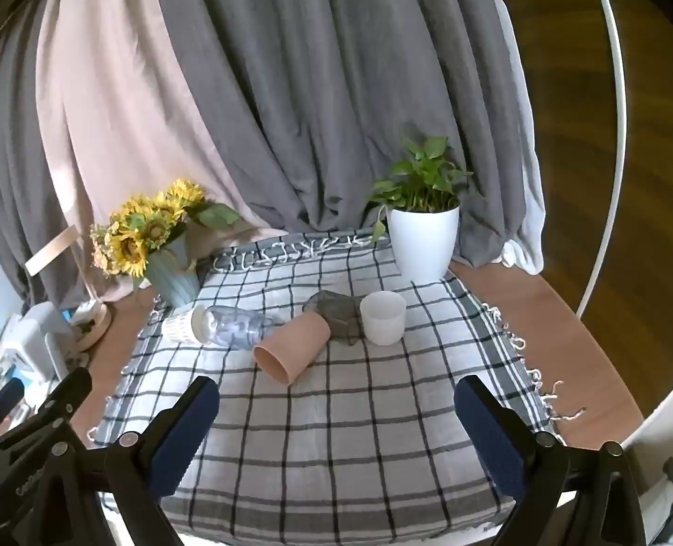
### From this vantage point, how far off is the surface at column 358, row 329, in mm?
approximately 464 mm

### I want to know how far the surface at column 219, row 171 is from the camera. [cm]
approximately 63.5 cm

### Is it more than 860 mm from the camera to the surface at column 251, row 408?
no

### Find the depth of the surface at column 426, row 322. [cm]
approximately 45.4 cm

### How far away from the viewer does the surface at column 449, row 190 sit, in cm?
approximately 45.3 cm

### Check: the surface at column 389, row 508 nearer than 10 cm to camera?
no

